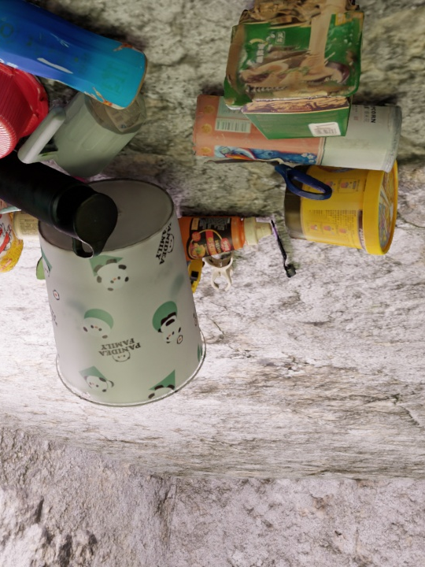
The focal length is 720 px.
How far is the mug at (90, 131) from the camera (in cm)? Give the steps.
Edges: (19, 157), (143, 97)
Real size parallel to the image plane ≈ 15.7 cm
Size in pixels = √((143 − 19)² + (157 − 97)²) = 138 px
Distance = focal length × real size / size in pixels = 720 × 15.7 / 138 = 81.9 cm
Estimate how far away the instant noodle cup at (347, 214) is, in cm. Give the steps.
Edges: (284, 209), (397, 209)
Real size parallel to the image plane ≈ 13.7 cm
Size in pixels = 397 − 284 = 113 px
Distance = focal length × real size / size in pixels = 720 × 13.7 / 113 = 87.3 cm
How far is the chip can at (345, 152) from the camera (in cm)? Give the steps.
Edges: (193, 124), (399, 138)
Real size parallel to the image plane ≈ 22.6 cm
Size in pixels = √((399 − 193)² + (138 − 124)²) = 206 px
Distance = focal length × real size / size in pixels = 720 × 22.6 / 206 = 79.0 cm
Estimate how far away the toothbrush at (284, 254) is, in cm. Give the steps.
Edges: (272, 215), (292, 276)
Real size parallel to the image plane ≈ 9.9 cm
Size in pixels = √((292 − 272)² + (276 − 215)²) = 64 px
Distance = focal length × real size / size in pixels = 720 × 9.9 / 64 = 111.4 cm
